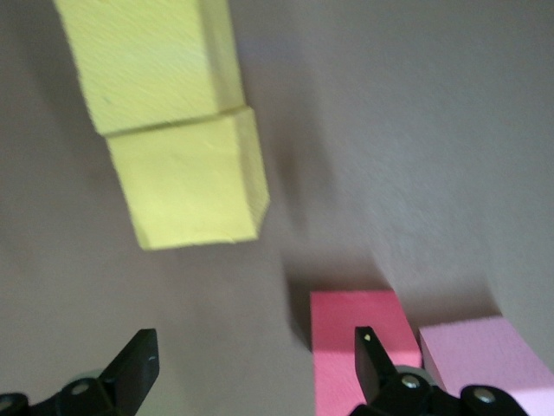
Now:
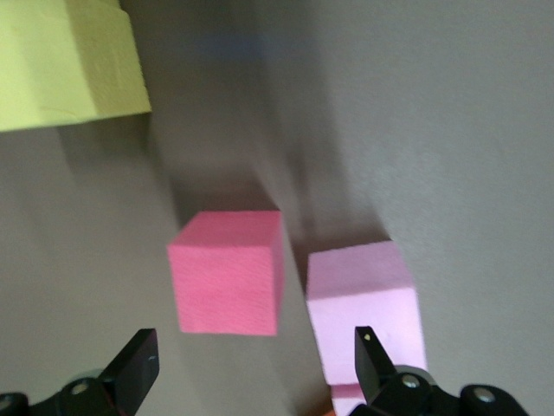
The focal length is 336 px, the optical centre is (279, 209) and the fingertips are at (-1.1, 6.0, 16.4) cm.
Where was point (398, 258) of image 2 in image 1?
[522, 343]
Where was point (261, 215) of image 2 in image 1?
[377, 295]
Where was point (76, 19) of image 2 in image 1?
[240, 144]
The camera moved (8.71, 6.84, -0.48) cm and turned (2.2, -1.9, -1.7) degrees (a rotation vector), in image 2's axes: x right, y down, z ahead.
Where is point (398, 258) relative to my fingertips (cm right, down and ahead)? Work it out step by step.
Same point in image 1: (522, 343)
Lens distortion: small
With the camera's turn undone = (522, 343) rotated by (-2.2, 1.9, 1.7) degrees = (539, 369)
Disparity in x = 539 - 398 = 141 px
Pixels from centre = 539 - 279 = 260 px
Depth = (focal length * move right - pixels from centre * move ahead) / disparity = (336 * 8.71 - 260 * (-0.48)) / 141 = (2926.56 - (-124.8)) / 141 = 3051.36 / 141 = 21.6 cm
Right of the camera = (x - centre x) * depth / focal length = (398 - 279) * 21.6 / 336 = 7.7 cm
Down from the camera = (y - centre y) * depth / focal length = (258 - 209) * 21.6 / 336 = 3.2 cm
Offset = (right, down, depth) - fingertips = (7.7, 3.2, 21.6) - (-1.1, 6.0, 16.4) = (8.8, -2.8, 5.2) cm
Between the fingers? no
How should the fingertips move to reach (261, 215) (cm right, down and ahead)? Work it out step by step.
Same point in image 1: (377, 295)
Lens distortion: small
With the camera's turn undone = (377, 295) rotated by (-2.2, 1.9, 1.7) degrees = (388, 313)
Disparity in x = 388 - 261 = 127 px
Pixels from centre = 388 - 279 = 109 px
Depth = (focal length * move right - pixels from centre * move ahead) / disparity = (336 * 8.71 - 109 * (-0.48)) / 127 = (2926.56 - (-52.32)) / 127 = 2978.88 / 127 = 23.5 cm
Right of the camera = (x - centre x) * depth / focal length = (261 - 279) * 23.5 / 336 = -1.3 cm
Down from the camera = (y - centre y) * depth / focal length = (215 - 209) * 23.5 / 336 = 0.4 cm
Offset = (right, down, depth) - fingertips = (-1.3, 0.4, 23.5) - (-1.1, 6.0, 16.4) = (-0.2, -5.6, 7.1) cm
Between the fingers? no
